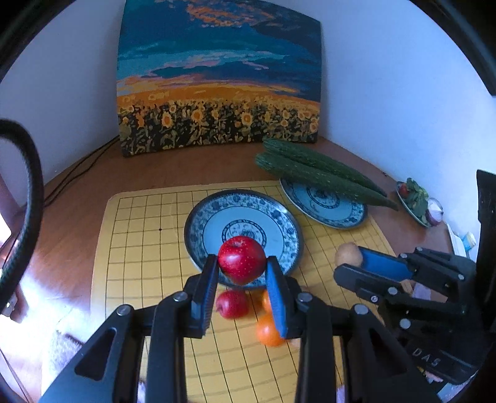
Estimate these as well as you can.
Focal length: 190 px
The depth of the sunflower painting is 12in.
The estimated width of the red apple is 1in.
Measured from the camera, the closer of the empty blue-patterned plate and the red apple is the red apple.
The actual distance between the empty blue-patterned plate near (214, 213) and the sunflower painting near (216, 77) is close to 11in.
